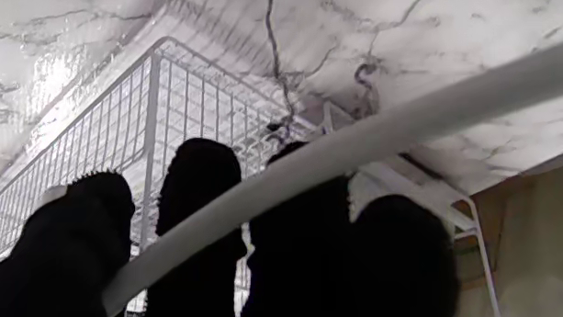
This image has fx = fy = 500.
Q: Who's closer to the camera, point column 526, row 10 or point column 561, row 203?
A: point column 526, row 10
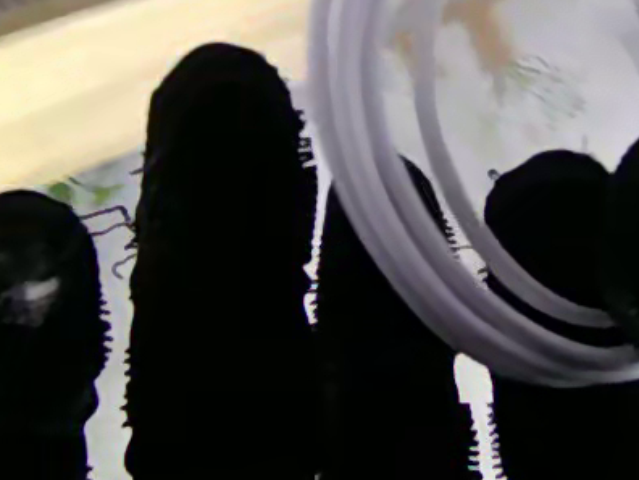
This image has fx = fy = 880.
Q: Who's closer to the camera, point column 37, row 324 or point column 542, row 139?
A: point column 37, row 324
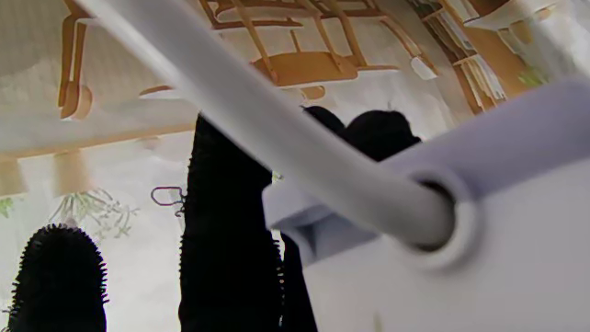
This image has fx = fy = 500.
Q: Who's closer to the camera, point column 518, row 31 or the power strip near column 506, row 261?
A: power strip near column 506, row 261
